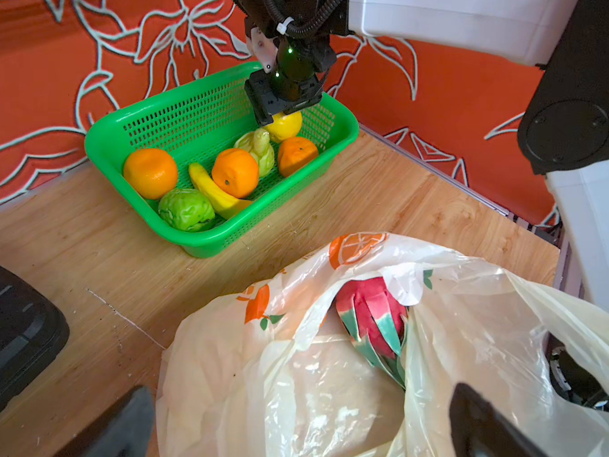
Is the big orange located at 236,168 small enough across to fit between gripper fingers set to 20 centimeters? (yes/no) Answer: yes
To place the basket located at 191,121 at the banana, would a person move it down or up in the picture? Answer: down
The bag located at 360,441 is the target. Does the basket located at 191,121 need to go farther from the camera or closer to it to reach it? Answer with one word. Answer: closer
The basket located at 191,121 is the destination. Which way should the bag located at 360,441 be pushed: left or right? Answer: left
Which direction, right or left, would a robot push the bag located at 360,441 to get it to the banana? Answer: left
